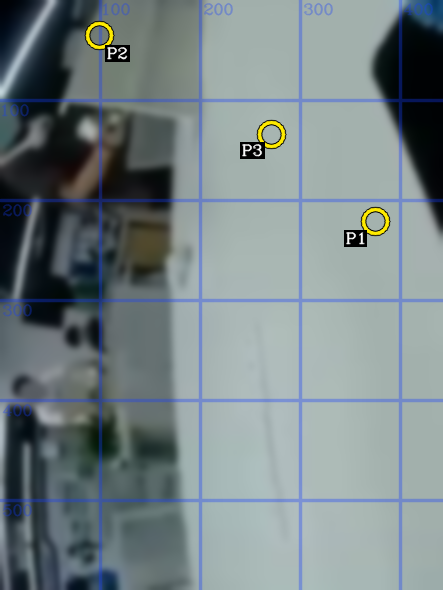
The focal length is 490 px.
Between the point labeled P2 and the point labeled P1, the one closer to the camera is the point labeled P1.
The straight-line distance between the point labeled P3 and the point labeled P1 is 39.2 centimeters.
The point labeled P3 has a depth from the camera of 76.3 centimeters.
